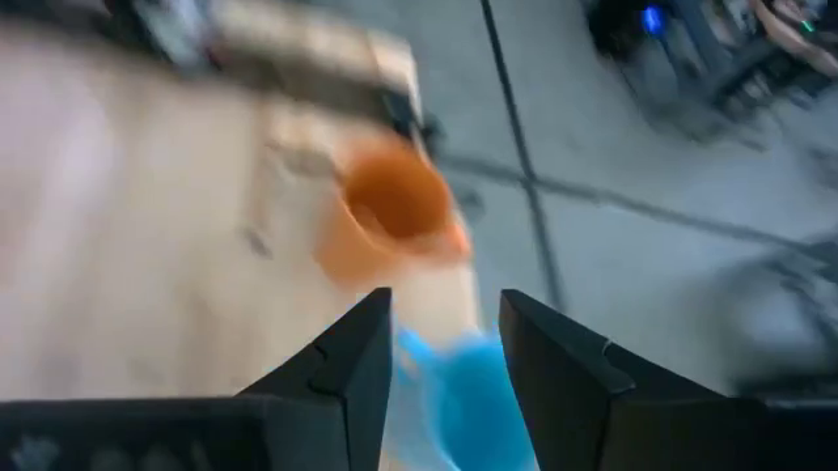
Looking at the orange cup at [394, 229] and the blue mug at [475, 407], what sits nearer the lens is the blue mug.
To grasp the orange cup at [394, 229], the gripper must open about 9.7 cm.
